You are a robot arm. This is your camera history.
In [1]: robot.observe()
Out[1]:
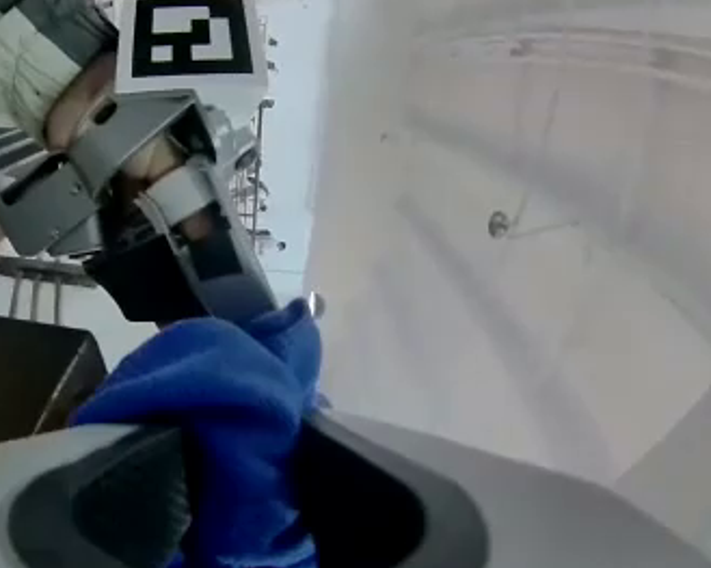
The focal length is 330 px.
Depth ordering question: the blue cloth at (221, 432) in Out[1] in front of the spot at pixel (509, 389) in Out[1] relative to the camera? yep
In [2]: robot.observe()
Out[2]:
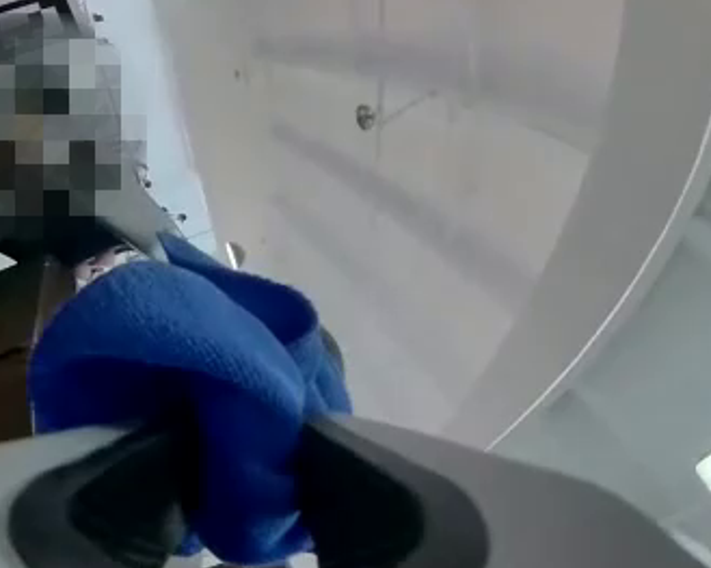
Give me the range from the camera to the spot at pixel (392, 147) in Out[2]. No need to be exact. 9 ft
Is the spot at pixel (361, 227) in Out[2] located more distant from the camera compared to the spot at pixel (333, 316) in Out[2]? nope
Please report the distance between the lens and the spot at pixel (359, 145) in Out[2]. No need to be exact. 9 ft
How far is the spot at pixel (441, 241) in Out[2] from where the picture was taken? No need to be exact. 9 ft
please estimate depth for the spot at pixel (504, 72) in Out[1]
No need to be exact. 8 ft
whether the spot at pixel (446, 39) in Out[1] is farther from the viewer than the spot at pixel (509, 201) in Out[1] yep
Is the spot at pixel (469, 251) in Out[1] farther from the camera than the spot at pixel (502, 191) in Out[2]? yep
